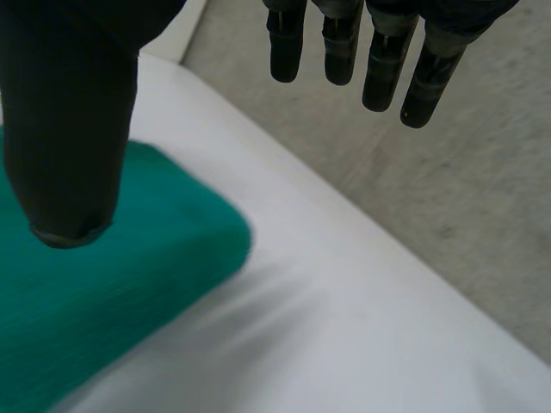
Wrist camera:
[request] How far away from the viewer does pixel (x=467, y=368) sit (centimeters)?
[reply] 39.3 centimetres.
[request] How much is the distance from pixel (x=139, y=372) to pixel (x=372, y=355) (centimeters)?
[reply] 21.5 centimetres.
[request] Does pixel (x=287, y=397) lie farther from the camera than pixel (x=197, y=197)? True or false?
[reply] False.
[request] Along the viewing direction, how far away is pixel (x=372, y=355) (centimeters)?
[reply] 31.4 centimetres.
[request] For pixel (x=139, y=372) and pixel (x=325, y=255), which is farther from the camera?
[reply] Pixel (x=325, y=255).
[request] please estimate depth for pixel (x=511, y=379)
Give it in centimeters.
[reply] 43.7 centimetres.
